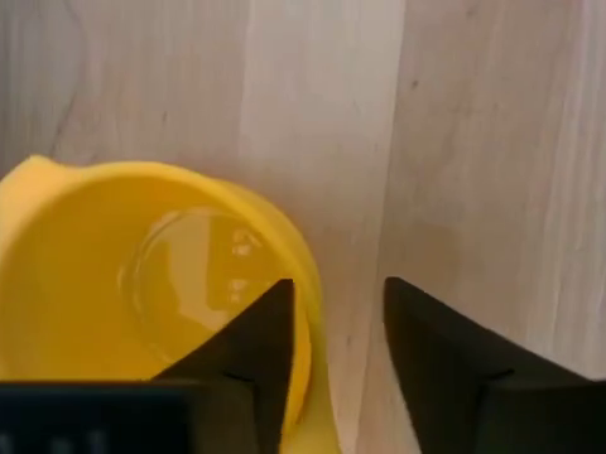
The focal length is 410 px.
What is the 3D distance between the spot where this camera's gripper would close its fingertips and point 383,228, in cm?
2.8

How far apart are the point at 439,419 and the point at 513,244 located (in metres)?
0.065

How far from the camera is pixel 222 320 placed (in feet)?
0.415

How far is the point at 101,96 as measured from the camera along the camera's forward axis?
0.131 metres

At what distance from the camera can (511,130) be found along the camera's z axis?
11.7cm

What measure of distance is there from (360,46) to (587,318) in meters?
0.105

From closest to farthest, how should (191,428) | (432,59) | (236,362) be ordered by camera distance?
(191,428) < (236,362) < (432,59)

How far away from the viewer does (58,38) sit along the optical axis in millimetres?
131

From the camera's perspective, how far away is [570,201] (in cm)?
11.7

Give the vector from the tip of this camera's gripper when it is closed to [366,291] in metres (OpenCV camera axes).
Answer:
(0.009, 0.000, 0.017)

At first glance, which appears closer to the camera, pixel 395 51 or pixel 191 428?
pixel 191 428

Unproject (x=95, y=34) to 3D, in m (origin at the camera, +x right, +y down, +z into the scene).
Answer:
(-0.066, -0.061, 0.129)

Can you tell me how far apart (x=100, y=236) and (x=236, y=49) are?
6.8 cm

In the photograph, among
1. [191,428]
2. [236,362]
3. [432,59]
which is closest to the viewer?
[191,428]

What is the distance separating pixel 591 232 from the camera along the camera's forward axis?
0.383 feet

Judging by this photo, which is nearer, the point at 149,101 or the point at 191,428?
the point at 191,428

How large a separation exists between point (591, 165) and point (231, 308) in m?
0.113

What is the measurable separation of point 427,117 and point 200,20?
7.5cm

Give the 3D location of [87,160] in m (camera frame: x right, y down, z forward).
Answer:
(-0.070, -0.022, 0.134)

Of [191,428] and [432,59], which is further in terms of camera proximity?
[432,59]

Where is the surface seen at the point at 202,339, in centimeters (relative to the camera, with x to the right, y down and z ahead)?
(-3.2, 3.6, 12.8)

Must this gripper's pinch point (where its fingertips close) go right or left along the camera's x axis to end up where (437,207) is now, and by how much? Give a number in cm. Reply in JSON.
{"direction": "right", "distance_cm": 2.9}

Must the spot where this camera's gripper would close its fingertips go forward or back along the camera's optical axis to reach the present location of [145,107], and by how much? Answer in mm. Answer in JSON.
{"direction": "forward", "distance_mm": 20}

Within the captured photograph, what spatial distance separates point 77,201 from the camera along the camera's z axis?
102 mm

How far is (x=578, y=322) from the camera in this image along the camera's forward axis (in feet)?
0.392

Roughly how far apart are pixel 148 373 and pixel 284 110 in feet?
0.301

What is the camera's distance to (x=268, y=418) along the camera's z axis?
70 mm
